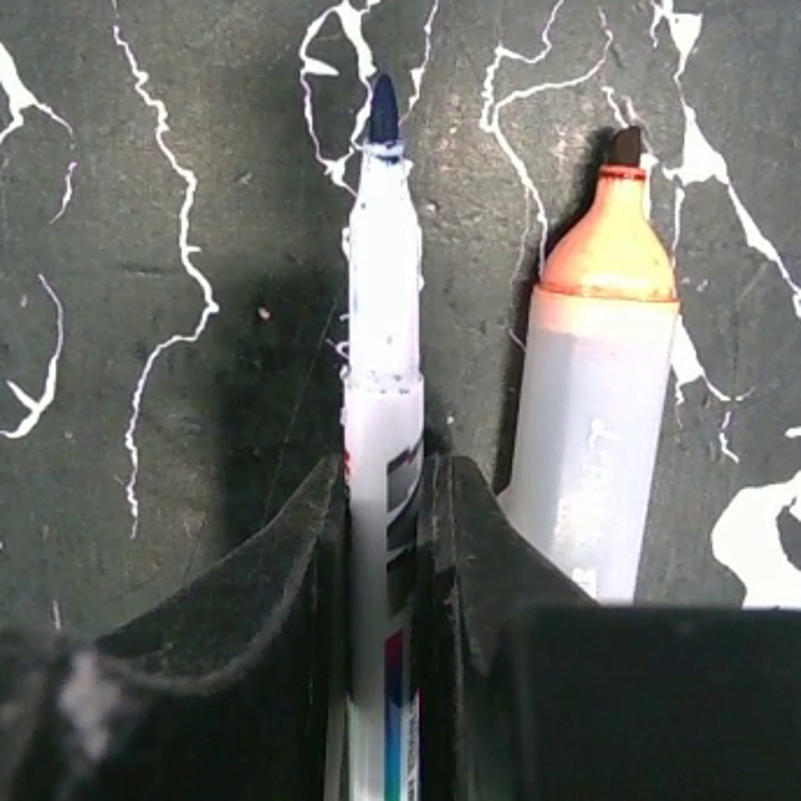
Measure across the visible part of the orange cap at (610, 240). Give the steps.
Real size ≈ 2.1 cm
Endpoints: (607, 299), (616, 164)
Apparent size = sqrt((616 - 607)^2 + (299 - 164)^2) = 135 px
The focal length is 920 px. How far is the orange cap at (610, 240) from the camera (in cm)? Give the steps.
Distance from the camera = focal length * real size / apparent size = 920 * 2.1 / 135 = 14.3 cm
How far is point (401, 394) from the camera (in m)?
0.124
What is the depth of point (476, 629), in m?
0.076
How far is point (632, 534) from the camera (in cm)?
15.2
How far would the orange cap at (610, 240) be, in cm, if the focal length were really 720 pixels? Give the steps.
Distance from the camera = focal length * real size / apparent size = 720 * 2.1 / 135 = 11.2 cm
